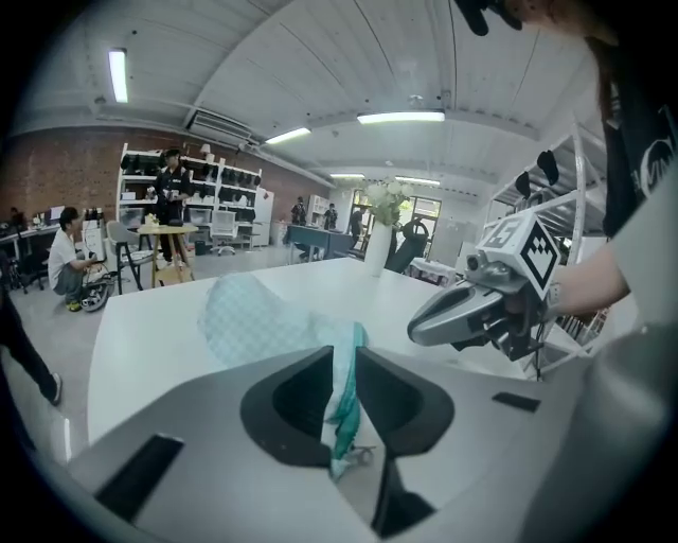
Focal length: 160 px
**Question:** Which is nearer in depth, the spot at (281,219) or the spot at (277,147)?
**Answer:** The spot at (277,147).

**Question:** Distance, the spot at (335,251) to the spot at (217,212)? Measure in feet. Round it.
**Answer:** 8 ft.

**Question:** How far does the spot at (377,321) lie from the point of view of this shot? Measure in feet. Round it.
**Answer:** 1 ft.

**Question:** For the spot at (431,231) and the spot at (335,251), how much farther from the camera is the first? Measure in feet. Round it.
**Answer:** 9 ft.

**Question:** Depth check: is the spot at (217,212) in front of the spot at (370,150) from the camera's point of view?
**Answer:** Yes.

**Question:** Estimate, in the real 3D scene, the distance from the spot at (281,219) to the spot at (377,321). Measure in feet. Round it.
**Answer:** 17 ft.

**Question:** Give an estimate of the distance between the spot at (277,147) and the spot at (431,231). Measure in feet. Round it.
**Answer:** 18 ft.

